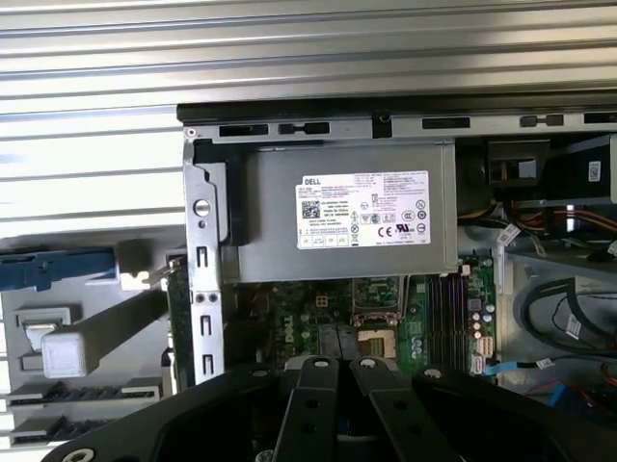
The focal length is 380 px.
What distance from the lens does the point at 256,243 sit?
223 mm

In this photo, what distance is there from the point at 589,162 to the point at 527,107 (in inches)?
2.67

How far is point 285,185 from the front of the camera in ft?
0.727

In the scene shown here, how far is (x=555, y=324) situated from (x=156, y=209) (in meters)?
0.409

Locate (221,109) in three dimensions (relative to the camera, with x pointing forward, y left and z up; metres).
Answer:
(0.208, 0.048, 0.069)

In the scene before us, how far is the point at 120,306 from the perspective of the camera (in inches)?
12.18

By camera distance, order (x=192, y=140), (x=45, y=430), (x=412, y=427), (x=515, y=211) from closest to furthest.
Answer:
(x=412, y=427)
(x=192, y=140)
(x=515, y=211)
(x=45, y=430)

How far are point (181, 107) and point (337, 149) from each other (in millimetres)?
89

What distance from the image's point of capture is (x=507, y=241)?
13.62 inches

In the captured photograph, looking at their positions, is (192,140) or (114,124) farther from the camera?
(114,124)

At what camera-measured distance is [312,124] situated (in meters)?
0.210

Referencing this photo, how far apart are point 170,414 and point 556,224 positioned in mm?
383

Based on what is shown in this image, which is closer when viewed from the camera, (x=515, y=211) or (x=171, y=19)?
(x=515, y=211)

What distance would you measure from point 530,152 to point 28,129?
0.437 meters

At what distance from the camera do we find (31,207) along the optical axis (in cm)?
37.5

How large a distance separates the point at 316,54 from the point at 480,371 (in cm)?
34.6

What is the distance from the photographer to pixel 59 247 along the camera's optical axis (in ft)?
1.237

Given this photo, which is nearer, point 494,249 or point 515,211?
point 515,211

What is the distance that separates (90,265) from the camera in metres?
0.306

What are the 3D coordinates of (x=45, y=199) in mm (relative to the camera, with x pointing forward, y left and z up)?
(375, 262, 36)

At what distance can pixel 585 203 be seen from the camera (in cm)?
24.4

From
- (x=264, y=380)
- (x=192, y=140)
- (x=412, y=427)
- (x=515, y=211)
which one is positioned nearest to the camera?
(x=412, y=427)

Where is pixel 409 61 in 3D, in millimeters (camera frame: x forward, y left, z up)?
(369, -97, 170)
